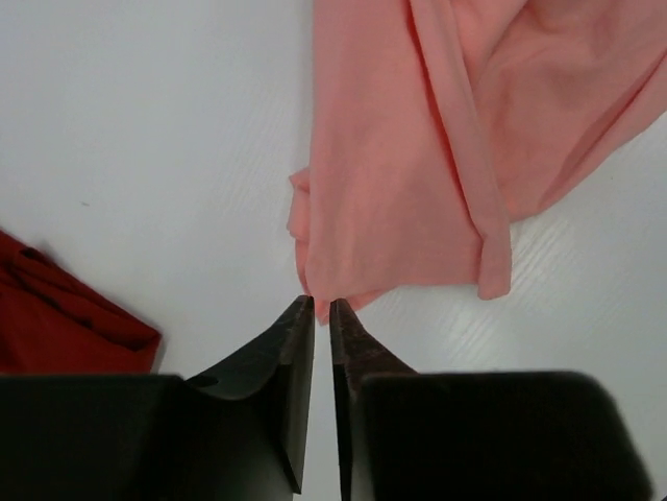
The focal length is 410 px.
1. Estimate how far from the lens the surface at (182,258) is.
About 11.8 inches.
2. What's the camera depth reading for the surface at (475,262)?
About 9.4 inches.
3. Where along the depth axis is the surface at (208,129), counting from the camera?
About 10.6 inches.
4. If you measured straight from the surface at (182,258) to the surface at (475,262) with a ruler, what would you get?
About 8.1 inches.
